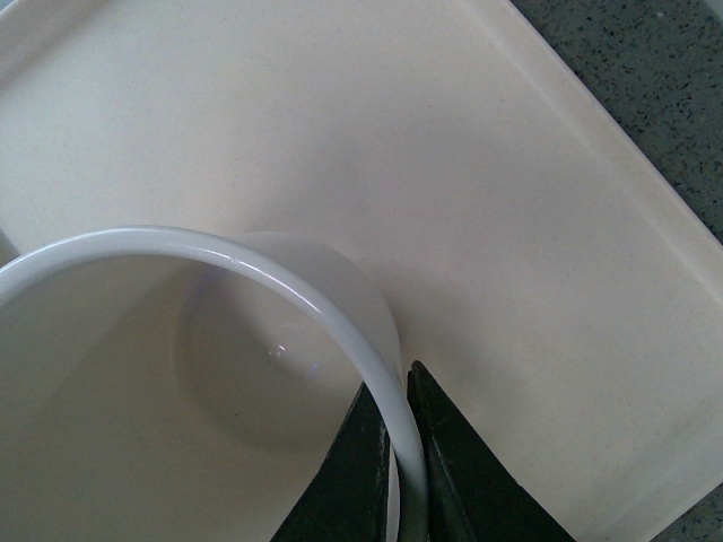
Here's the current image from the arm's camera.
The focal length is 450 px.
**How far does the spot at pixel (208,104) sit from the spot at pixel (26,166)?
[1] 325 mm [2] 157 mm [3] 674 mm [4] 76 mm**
[4]

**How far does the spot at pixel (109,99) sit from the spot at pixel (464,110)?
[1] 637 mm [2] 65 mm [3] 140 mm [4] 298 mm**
[3]

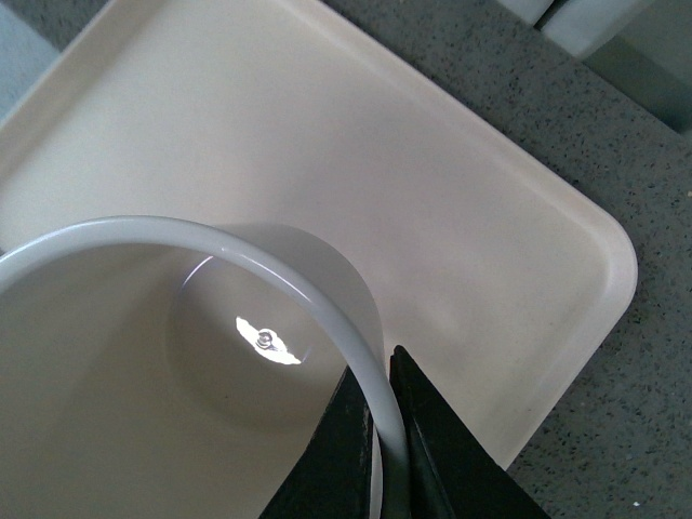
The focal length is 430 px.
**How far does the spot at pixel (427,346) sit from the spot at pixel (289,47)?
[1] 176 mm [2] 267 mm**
[1]

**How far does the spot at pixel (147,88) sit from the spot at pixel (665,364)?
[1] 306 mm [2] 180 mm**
[1]

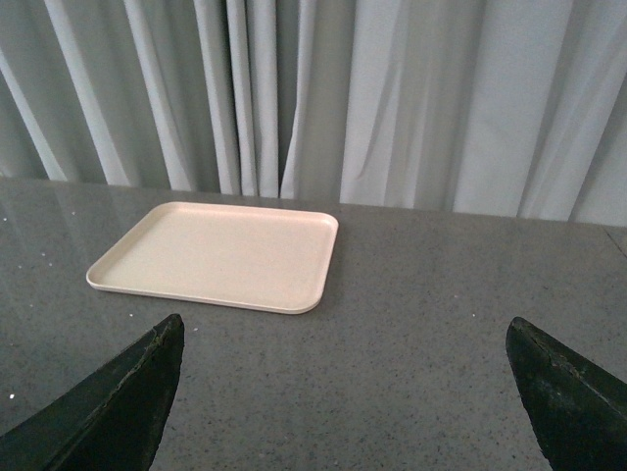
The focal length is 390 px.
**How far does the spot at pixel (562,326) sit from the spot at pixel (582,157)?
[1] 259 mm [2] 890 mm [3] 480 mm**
[1]

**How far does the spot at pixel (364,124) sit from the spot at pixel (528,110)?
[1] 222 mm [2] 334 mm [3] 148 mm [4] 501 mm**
[1]

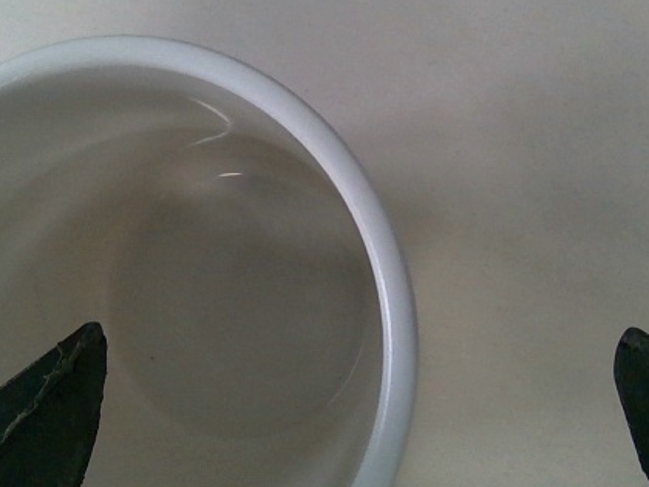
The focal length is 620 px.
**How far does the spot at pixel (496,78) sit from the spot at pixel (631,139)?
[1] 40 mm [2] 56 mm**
[1]

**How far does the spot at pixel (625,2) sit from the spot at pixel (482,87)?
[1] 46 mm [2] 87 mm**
[1]

